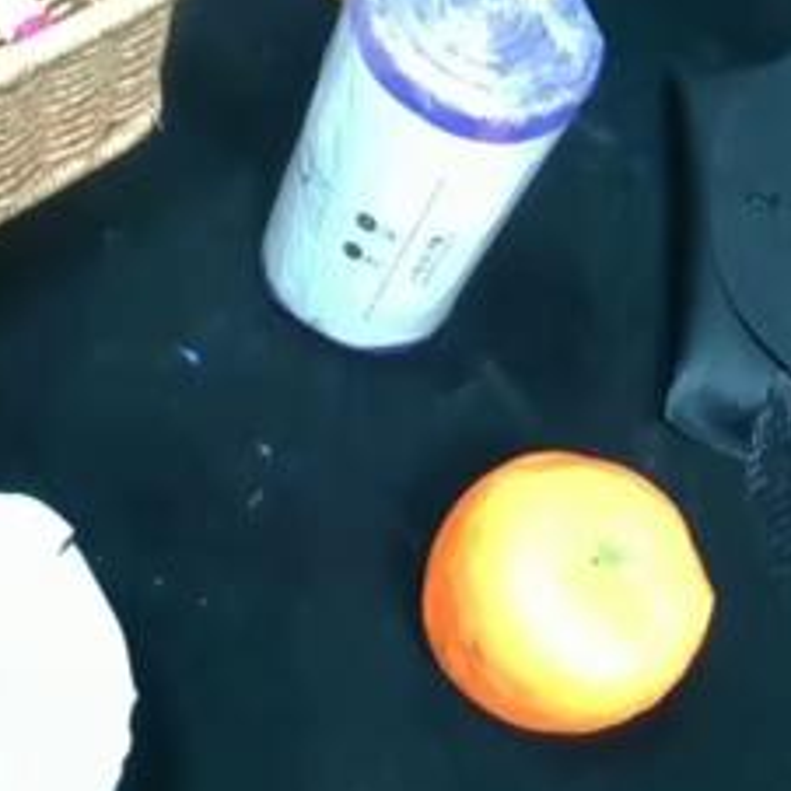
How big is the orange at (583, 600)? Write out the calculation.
Actual size ≈ 7.2 cm
Endpoints: (432, 550), (701, 640)
Size in pixels = sqrt((701 - 432)^2 + (640 - 550)^2) = 284 px
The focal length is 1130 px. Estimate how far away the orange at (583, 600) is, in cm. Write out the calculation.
Distance = focal length * actual size / size in pixels = 1130 * 7.2 / 284 = 28.6 cm
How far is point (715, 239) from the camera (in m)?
0.377
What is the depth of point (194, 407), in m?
0.337
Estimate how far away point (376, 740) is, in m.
0.306
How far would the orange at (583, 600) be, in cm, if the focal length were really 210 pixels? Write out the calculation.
Distance = focal length * actual size / size in pixels = 210 * 7.2 / 284 = 5.3 cm
